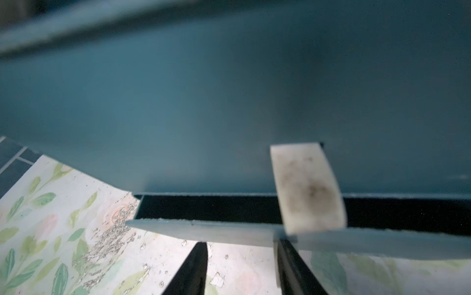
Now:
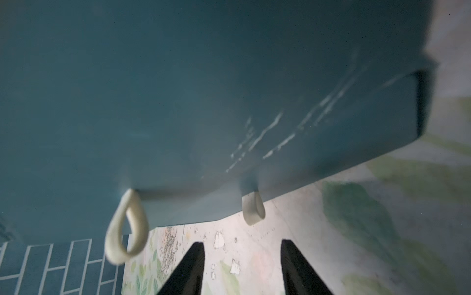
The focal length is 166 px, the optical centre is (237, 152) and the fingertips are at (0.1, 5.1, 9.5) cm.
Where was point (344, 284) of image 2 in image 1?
out of view
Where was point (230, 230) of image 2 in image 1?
[222, 247]
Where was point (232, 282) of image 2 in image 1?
[210, 292]
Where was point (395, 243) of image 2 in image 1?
[344, 292]
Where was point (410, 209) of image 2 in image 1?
[356, 276]
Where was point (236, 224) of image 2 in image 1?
[231, 243]
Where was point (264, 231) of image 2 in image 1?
[259, 258]
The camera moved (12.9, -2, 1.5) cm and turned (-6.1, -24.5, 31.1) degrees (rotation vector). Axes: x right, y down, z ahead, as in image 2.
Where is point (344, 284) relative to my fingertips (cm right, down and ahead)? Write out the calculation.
Same point in image 1: out of view, so can't triangulate
Depth by eye ≈ 10.2 cm
Right of the camera ≈ 6.6 cm
Down from the camera ≈ 7.6 cm
Offset = (right, down, depth) - fingertips = (6.6, 7.6, 10.2) - (0.1, 5.1, 9.5) = (6.5, 2.5, 0.7) cm
If I closed now, would that point be between the fingertips? no
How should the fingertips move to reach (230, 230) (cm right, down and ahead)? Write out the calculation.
Same point in image 1: (222, 247)
Lens distortion: small
Without the rotation = (222, 247) rotated by (6.1, 24.5, -31.1) degrees = (342, 209)
Shift in x = 342 - 230 = 112 px
Pixels from centre = 342 - 237 = 105 px
Depth = (focal length × move right - pixels from centre × move ahead) / shift = (166 × 12.9 - 105 × 1.5) / 112 = (2141.4 - 157.5) / 112 = 1983.9 / 112 = 17.7 cm
Right of the camera ≈ -0.7 cm
Down from the camera ≈ 7.8 cm
Offset = (right, down, depth) - fingertips = (-0.7, 7.8, 17.7) - (0.1, 5.1, 9.5) = (-0.8, 2.7, 8.2) cm
If I closed now, would that point be between the fingertips? no
